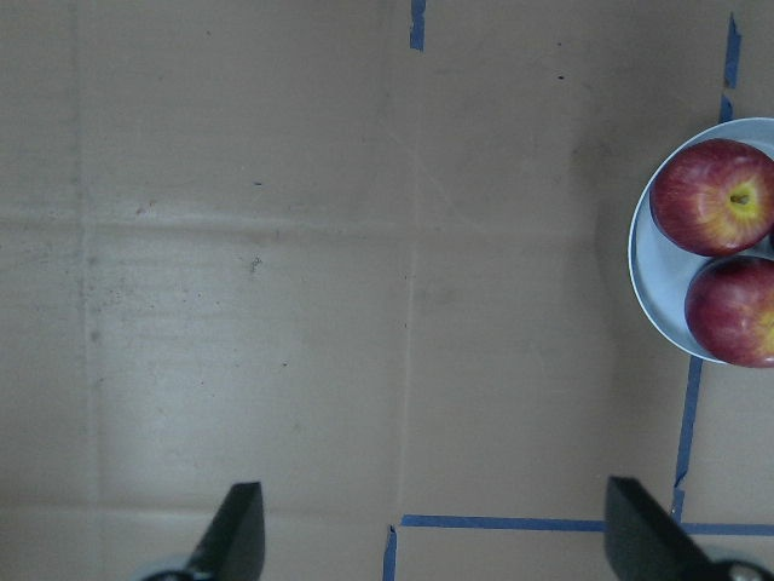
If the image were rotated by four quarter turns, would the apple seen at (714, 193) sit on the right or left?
right

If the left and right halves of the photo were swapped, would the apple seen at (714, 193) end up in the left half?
yes

